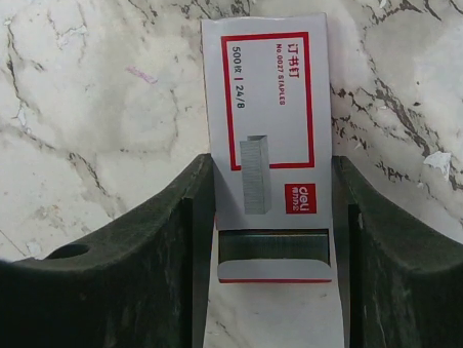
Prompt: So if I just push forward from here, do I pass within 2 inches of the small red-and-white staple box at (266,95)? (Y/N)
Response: Y

